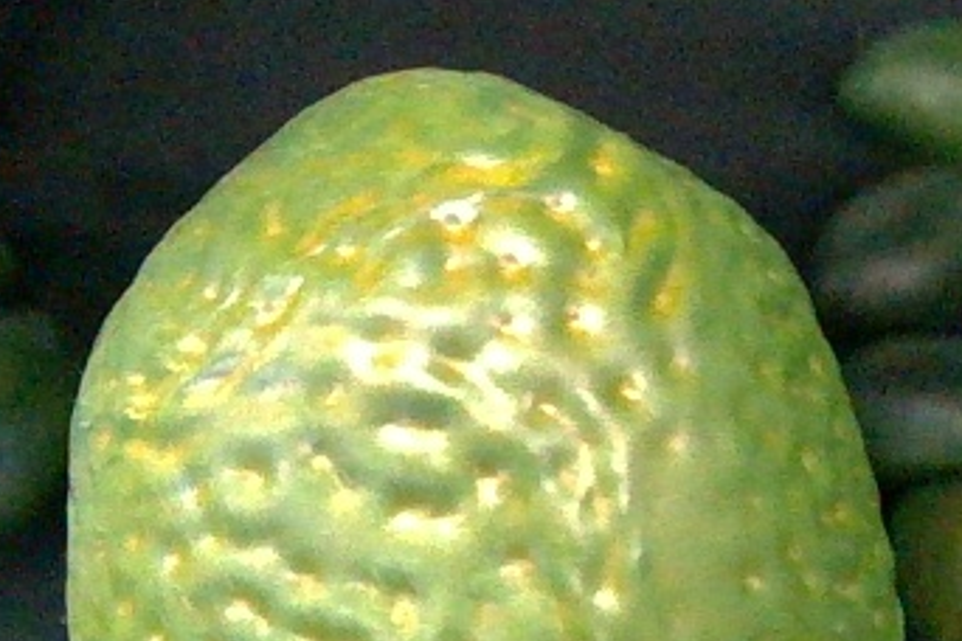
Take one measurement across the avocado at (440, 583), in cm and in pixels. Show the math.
Real size ≈ 5.3 cm
Endpoints: (68, 583), (893, 583)
Apparent size = 893 - 68 = 825 px
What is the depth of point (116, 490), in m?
0.068
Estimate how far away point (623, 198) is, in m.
0.068
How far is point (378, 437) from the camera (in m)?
0.062
